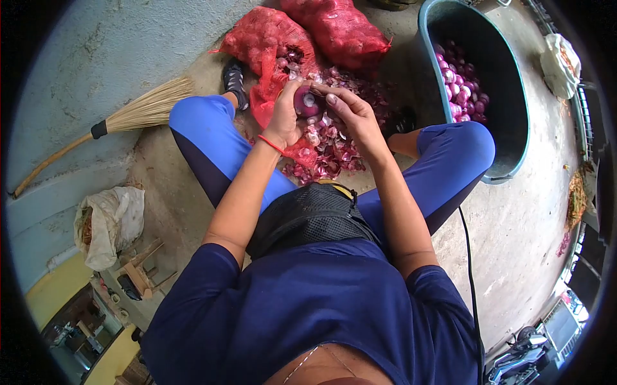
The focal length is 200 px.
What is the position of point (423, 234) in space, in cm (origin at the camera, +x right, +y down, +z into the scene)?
(20.5, 7.3, 30.7)

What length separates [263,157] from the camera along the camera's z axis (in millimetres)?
306

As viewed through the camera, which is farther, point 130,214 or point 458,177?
point 130,214

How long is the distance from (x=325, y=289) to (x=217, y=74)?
3.057ft

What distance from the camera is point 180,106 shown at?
29.6 centimetres

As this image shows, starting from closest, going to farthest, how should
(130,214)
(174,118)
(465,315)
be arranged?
1. (465,315)
2. (174,118)
3. (130,214)

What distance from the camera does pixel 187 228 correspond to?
0.916 m

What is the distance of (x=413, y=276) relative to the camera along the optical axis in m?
0.242

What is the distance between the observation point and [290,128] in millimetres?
294

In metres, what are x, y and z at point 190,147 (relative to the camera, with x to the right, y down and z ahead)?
(-0.221, -0.084, 0.310)

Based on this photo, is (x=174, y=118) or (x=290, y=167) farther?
(x=290, y=167)

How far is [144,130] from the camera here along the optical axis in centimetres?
76.7

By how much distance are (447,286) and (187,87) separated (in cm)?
110.5

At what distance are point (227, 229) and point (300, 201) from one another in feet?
0.447

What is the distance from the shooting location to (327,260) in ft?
0.807

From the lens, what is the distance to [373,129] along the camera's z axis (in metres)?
0.275

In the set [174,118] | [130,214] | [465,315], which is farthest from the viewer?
[130,214]

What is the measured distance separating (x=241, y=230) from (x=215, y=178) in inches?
4.20

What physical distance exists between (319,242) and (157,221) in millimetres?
1087

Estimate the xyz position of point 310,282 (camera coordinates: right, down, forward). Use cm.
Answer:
(0.1, 10.3, 21.1)

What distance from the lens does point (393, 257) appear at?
1.102ft

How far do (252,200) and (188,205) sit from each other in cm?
76.1

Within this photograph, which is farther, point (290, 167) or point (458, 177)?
point (290, 167)
